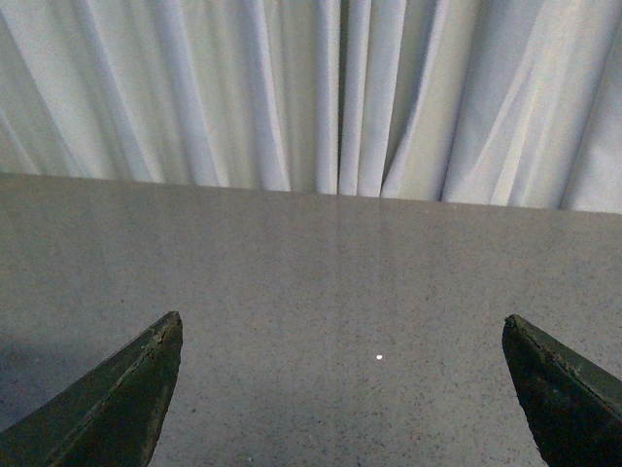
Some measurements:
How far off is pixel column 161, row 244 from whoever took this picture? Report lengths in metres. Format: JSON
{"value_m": 0.569}
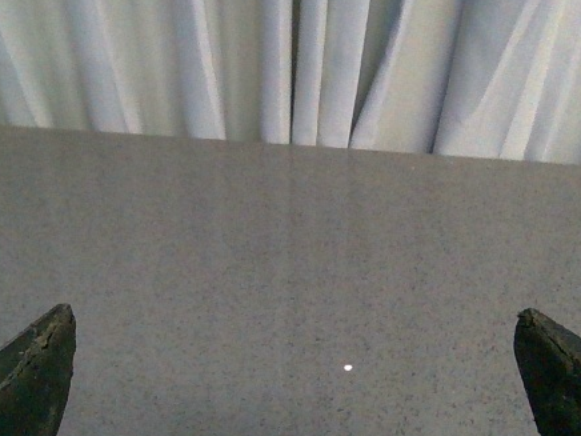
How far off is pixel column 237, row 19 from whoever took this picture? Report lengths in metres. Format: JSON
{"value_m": 0.609}
